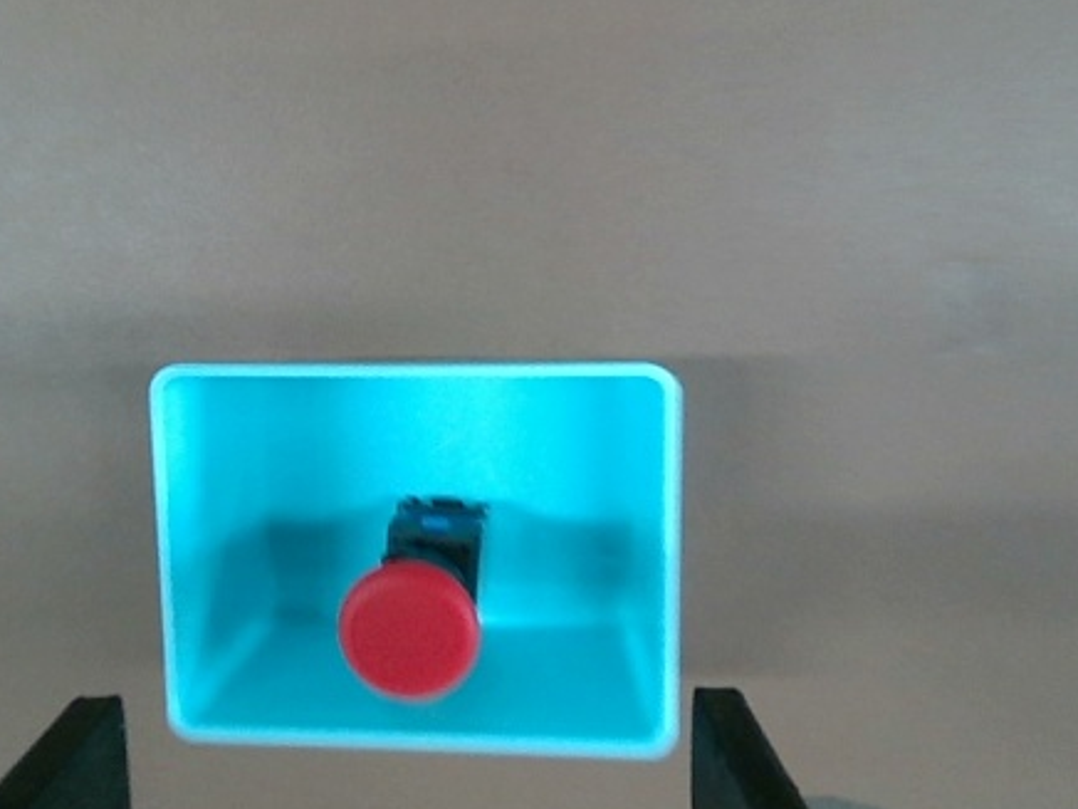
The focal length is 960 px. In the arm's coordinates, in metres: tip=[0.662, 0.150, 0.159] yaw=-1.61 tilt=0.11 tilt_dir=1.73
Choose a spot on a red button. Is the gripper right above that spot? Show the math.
Red button: at (409, 619)
Where the gripper would land: (499, 481)
Error right in the image ~ -0.017 m
Error up in the image ~ -0.018 m
Image right, in the arm's axes = (cos(yaw), sin(yaw)) = (cos(-1.61), sin(-1.61)) = (-0.039, -0.999)
Image up, in the arm's axes = (-sin(yaw), cos(yaw)) = (0.999, -0.039)
Move = error right * image right + error up * image up = -0.017 * (-0.039, -0.999) + (-0.018) * (0.999, -0.039) = (-0.017, 0.018) m
Goal = tip + move = (0.662, 0.150) + (-0.017, 0.018) = (0.645, 0.168) m
Length of the move = sqrt((-0.017)**2 + 0.018**2) = 0.025 m
Lined up (within 0.02 m)? 0.025 >= 0.02, so no
